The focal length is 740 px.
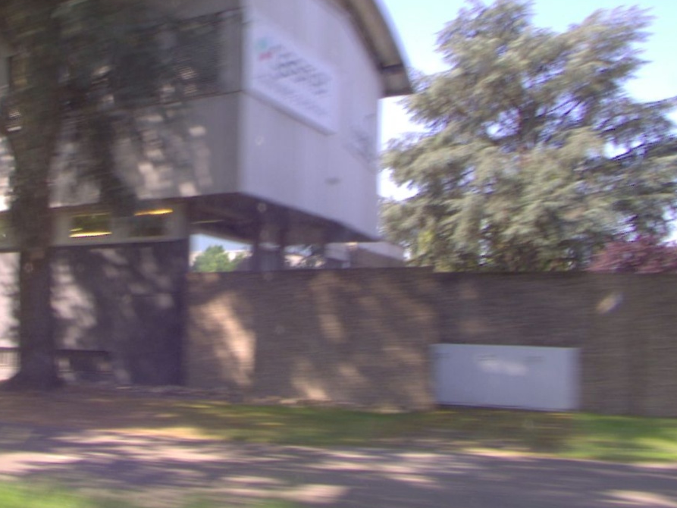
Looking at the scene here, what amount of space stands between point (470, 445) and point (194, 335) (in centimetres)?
692

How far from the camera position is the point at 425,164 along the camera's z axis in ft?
124

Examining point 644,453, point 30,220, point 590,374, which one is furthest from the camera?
point 590,374

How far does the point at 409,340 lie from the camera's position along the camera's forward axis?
1341 centimetres

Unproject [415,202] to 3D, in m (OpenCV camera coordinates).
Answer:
(3.98, -2.67, 41.82)

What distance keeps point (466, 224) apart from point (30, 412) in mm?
28880

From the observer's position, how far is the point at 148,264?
15224mm

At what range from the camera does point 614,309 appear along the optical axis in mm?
14058

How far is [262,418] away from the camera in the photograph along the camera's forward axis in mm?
11500

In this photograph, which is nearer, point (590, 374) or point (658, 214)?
point (590, 374)

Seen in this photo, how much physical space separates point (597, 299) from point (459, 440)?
5099 mm

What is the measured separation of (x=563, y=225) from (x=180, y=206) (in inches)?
961

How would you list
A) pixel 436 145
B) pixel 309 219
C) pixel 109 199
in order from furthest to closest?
1. pixel 436 145
2. pixel 309 219
3. pixel 109 199

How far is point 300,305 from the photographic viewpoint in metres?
14.1

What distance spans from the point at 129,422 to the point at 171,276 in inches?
198

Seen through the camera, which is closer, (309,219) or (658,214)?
(309,219)

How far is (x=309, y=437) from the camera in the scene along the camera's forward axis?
9.61m

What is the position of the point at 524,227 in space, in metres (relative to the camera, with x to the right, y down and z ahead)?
(8.14, -1.11, 35.75)

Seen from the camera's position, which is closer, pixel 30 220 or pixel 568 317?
pixel 30 220

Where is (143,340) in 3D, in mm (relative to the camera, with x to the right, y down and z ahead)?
(-4070, 1746, 15126)

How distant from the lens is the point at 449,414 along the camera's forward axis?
13.5 meters

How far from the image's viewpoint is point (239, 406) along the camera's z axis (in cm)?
1327

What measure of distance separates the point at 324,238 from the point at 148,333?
7160 millimetres
